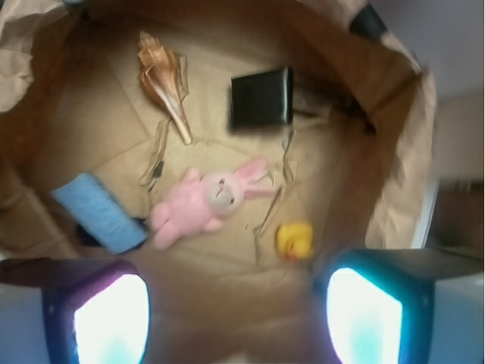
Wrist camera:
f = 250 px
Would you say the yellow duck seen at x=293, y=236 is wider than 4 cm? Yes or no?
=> No
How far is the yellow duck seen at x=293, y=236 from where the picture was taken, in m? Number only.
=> 0.209
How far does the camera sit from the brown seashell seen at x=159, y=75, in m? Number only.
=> 0.184
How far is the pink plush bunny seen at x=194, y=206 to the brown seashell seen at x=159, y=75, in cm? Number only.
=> 10.1
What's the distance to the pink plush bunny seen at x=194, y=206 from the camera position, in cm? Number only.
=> 18.5
